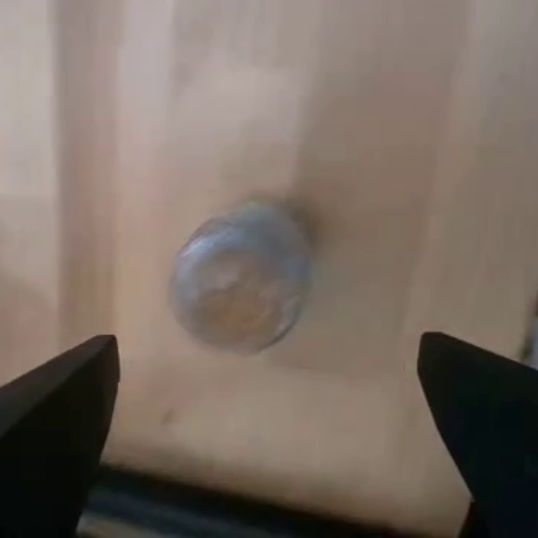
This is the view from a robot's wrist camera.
Q: What translation, sideways and vertical only, points the jaws at the round jar located at x=242, y=280?
A: 0.4 centimetres left, 1.0 centimetres up
Q: How far past the fingertips, in the pointing direction, is the round jar located at x=242, y=280?
A: approximately 2.3 centimetres
